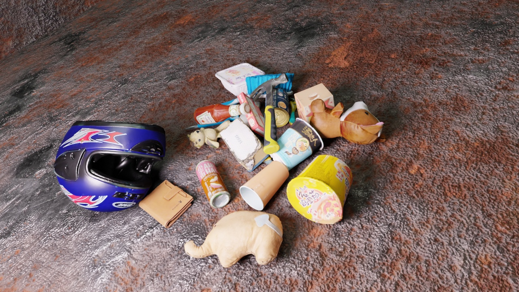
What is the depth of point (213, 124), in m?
1.230
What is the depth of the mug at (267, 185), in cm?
95.7
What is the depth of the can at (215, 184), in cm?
101.4
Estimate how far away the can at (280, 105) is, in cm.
117.2
